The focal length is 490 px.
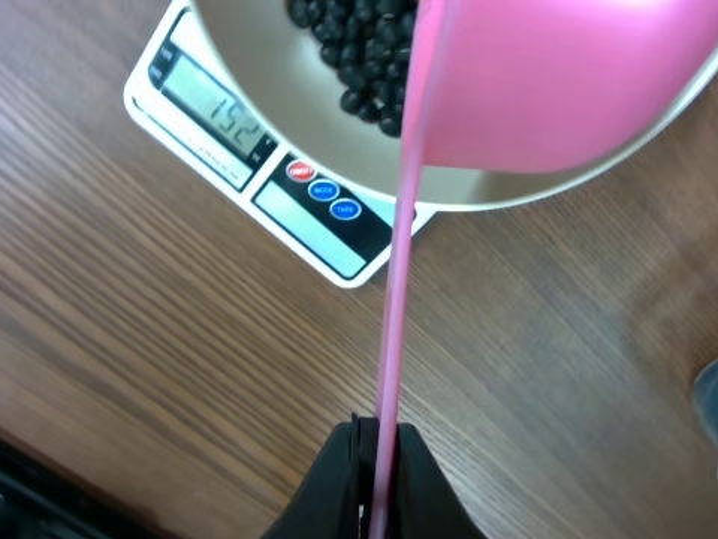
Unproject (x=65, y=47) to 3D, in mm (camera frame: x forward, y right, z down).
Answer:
(247, -147, -111)

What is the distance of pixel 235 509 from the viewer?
357 mm

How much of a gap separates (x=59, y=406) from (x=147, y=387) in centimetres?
6.8

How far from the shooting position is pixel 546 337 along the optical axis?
0.285 meters

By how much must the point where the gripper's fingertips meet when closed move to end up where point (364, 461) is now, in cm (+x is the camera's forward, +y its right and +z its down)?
(-1.5, -0.3, -0.3)

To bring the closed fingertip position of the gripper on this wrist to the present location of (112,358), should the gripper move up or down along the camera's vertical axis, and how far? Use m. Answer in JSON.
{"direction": "down", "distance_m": 0.022}

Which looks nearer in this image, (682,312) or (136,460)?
(682,312)

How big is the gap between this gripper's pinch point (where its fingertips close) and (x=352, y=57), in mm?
149

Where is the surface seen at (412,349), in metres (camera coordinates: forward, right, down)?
(0.294, 0.033, 0.049)

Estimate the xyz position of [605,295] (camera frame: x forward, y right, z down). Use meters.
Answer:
(0.272, 0.141, 0.015)

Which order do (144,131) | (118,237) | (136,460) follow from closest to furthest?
(144,131), (118,237), (136,460)

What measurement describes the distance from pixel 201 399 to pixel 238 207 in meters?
0.135

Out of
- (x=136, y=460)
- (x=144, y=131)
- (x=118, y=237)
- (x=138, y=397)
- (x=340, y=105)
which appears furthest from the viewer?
(x=136, y=460)

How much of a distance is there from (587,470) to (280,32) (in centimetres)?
32.0

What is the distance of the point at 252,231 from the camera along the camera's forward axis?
275 mm

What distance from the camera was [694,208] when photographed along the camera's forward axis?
0.819 ft

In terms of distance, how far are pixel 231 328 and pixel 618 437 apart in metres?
0.258

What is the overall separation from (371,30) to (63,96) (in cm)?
17.4

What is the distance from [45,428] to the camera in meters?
0.343

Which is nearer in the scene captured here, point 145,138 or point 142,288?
point 145,138

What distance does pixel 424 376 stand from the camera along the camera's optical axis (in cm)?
30.1

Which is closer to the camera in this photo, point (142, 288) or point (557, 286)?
point (557, 286)

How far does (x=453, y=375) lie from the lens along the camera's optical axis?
299 millimetres

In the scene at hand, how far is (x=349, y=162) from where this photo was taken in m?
0.166

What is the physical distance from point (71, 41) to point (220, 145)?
0.093 meters

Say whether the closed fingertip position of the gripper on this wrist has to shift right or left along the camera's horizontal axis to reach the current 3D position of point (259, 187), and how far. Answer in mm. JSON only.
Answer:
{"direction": "left", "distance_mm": 53}

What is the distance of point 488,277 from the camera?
0.899 feet
